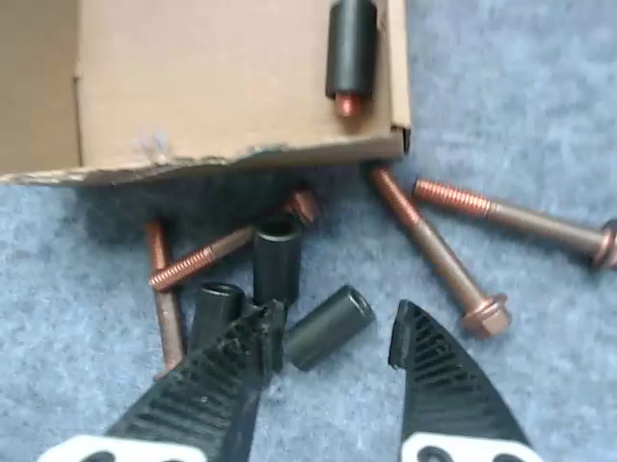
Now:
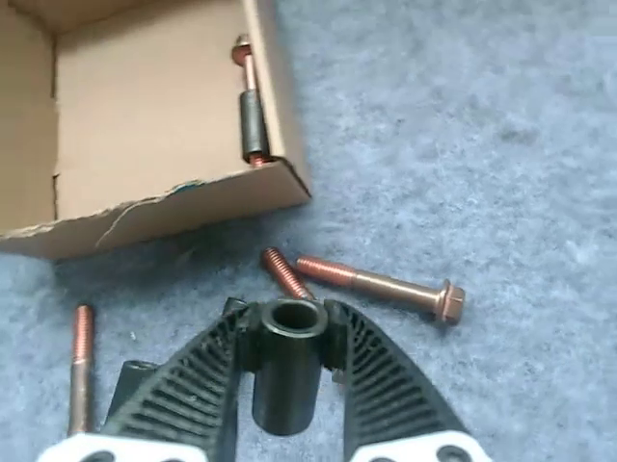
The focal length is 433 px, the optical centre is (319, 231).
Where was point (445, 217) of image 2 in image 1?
[615, 139]
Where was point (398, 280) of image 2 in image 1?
[546, 215]
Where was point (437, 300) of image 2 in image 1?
[600, 245]
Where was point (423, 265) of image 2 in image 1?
[579, 196]
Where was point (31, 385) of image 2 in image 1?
[90, 307]
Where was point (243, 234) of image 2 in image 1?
hidden
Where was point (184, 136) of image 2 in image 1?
[258, 4]
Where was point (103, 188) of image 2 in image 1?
[153, 72]
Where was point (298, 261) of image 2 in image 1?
[417, 184]
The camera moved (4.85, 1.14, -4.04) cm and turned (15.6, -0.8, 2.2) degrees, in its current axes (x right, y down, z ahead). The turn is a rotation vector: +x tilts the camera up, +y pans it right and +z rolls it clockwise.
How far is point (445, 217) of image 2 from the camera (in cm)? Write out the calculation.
In image 1: (615, 139)
Lens distortion: small
Without the rotation = (615, 139) rotated by (-15.6, 0.8, -2.2) degrees = (615, 247)
Shift in x = 615 - 445 = 170 px
Pixels from centre = 615 - 319 = 296 px
Depth = (focal length * move right - pixels from centre * move ahead) / shift = (433 * 4.85 - 296 * (-4.04)) / 170 = (2100.05 - (-1195.84)) / 170 = 3295.89 / 170 = 19.4 cm
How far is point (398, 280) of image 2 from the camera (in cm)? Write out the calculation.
In image 1: (546, 215)
Lens distortion: small
Without the rotation = (546, 215) rotated by (-15.6, 0.8, -2.2) degrees = (561, 326)
Shift in x = 561 - 398 = 163 px
Pixels from centre = 561 - 319 = 242 px
Depth = (focal length * move right - pixels from centre * move ahead) / shift = (433 * 4.85 - 242 * (-4.04)) / 163 = (2100.05 - (-977.68)) / 163 = 3077.73 / 163 = 18.9 cm
